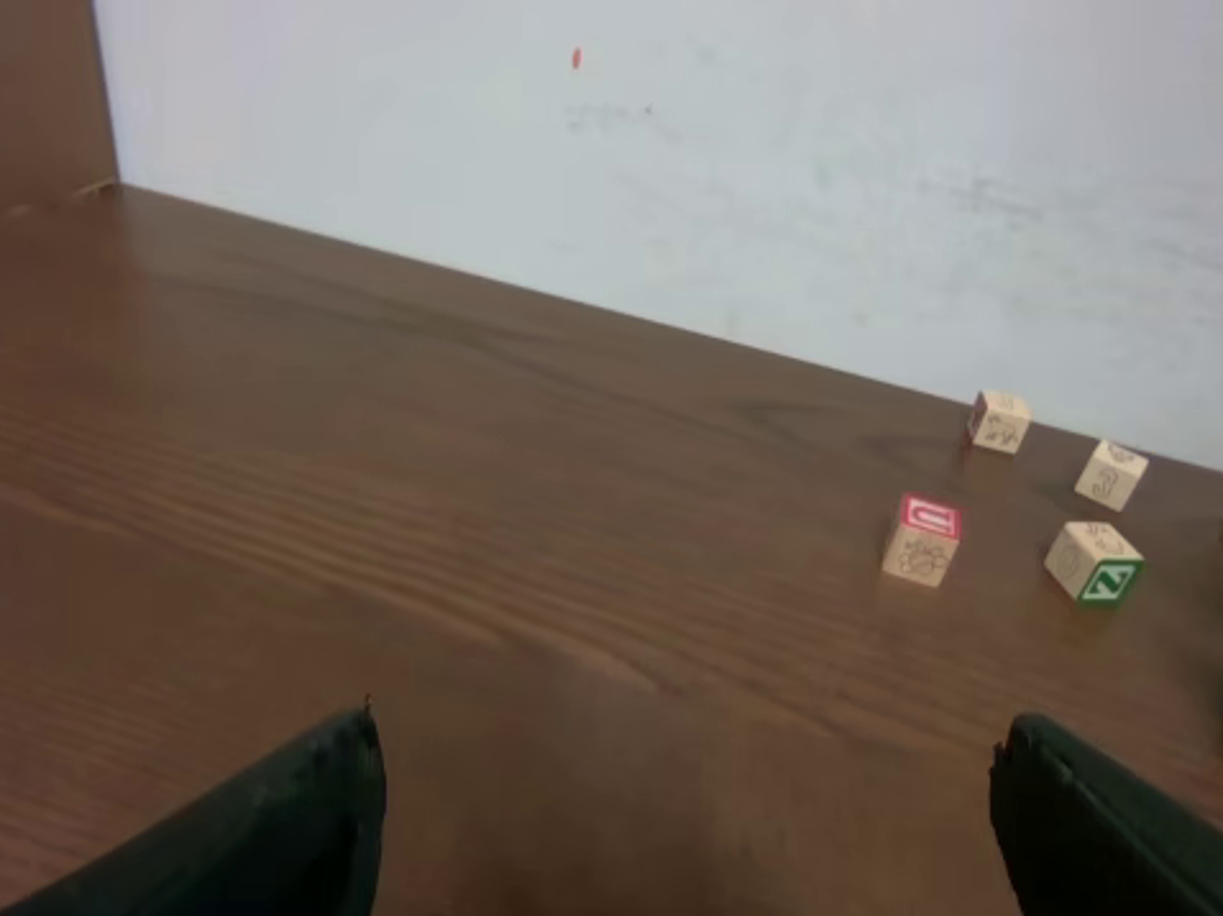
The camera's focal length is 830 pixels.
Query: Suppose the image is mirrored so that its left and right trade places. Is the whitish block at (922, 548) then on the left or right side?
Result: left
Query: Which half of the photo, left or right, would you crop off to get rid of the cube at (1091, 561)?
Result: right
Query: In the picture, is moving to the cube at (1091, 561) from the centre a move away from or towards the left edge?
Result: away from
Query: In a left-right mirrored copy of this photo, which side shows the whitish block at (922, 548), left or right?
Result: left
